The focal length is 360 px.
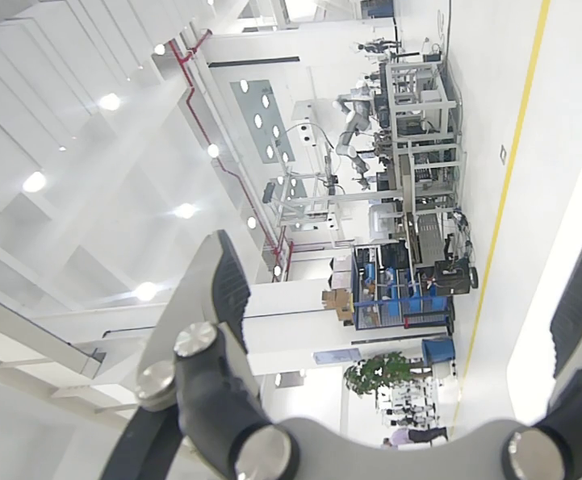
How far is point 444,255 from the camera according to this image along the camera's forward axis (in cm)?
444.6

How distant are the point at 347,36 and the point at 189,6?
2.32m

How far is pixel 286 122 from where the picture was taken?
6.79m

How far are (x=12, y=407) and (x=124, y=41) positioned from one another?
4.14 m

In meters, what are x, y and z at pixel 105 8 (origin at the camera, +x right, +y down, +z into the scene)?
(-1.641, -2.210, 3.899)

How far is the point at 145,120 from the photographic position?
16.582 feet

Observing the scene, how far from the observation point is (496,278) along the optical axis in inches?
116.67

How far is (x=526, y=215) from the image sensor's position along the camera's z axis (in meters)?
2.12

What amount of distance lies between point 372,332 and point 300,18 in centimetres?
544.6

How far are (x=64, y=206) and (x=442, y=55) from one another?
441.0cm

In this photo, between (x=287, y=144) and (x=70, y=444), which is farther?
(x=287, y=144)

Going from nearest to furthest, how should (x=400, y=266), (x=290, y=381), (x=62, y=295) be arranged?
(x=62, y=295) < (x=400, y=266) < (x=290, y=381)

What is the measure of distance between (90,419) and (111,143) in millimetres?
3729

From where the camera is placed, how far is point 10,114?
11.203ft

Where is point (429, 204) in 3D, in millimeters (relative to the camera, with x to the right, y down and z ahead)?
(1899, -486, 4626)

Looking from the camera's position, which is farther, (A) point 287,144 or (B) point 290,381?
(B) point 290,381

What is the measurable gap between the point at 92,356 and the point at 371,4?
616.8 centimetres

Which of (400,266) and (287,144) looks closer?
(400,266)

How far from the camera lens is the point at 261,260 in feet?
25.94

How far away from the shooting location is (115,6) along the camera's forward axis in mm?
3989

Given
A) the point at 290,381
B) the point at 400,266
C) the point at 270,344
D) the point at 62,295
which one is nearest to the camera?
the point at 62,295

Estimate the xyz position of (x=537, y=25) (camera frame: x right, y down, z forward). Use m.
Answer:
(1.351, -1.216, 1.601)

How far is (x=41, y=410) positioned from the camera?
557.6 cm
